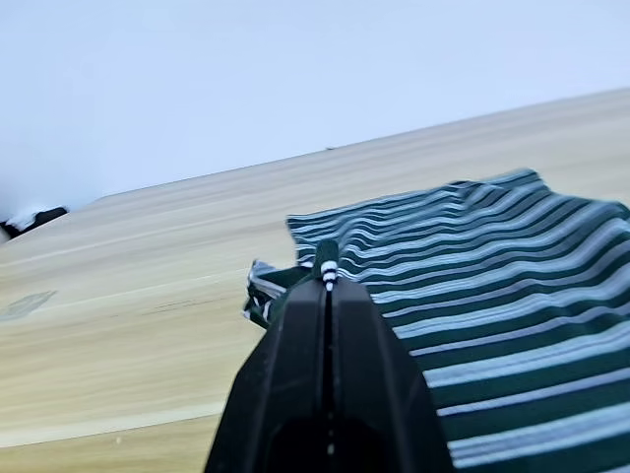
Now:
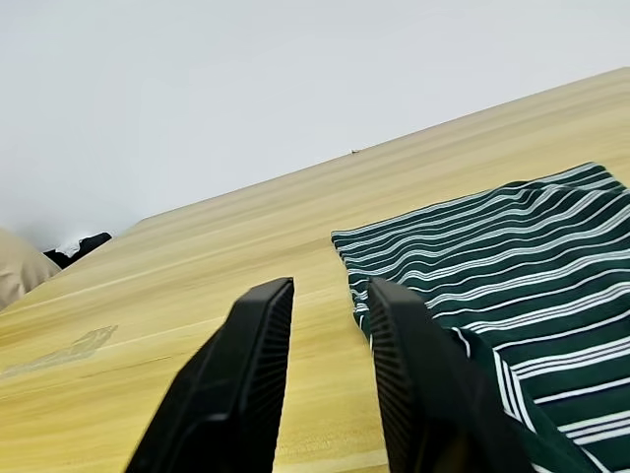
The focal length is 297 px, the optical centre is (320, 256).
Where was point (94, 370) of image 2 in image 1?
[24, 328]
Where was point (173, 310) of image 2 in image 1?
[116, 278]
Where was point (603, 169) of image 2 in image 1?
[535, 174]
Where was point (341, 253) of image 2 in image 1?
[293, 234]
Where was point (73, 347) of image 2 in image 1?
[8, 309]
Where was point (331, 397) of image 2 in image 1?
hidden
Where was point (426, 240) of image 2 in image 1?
[371, 224]
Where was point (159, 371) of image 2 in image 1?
[90, 330]
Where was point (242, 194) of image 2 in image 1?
[210, 179]
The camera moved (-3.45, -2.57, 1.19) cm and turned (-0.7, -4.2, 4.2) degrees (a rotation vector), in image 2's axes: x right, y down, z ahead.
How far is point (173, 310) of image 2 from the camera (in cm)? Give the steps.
In image 1: (116, 278)
Lens distortion: small
Without the rotation = (116, 278) rotated by (0.7, 4.2, -4.2) degrees = (149, 287)
Parallax in x = 149 − 173 = -24 px
Pixels from centre = 149 − 320 = -171 px
Depth = (focal length × move right − pixels from centre × move ahead) ÷ parallax = (297 × (-3.45) − (-171) × 1.19) ÷ (-24) = (-1024.65 − (-203.49)) ÷ (-24) = -821.16 ÷ (-24) = 34.2 cm
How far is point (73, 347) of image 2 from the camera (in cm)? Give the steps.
In image 1: (8, 309)
Lens distortion: small
Without the rotation = (8, 309) rotated by (0.7, 4.2, -4.2) degrees = (55, 322)
Parallax in y = 322 − 347 = -25 px
Pixels from centre = 322 − 256 = 66 px
Depth = (focal length × move down − pixels from centre × move ahead) ÷ parallax = (297 × (-2.57) − 66 × 1.19) ÷ (-25) = (-763.29 − 78.54) ÷ (-25) = -841.83 ÷ (-25) = 33.7 cm
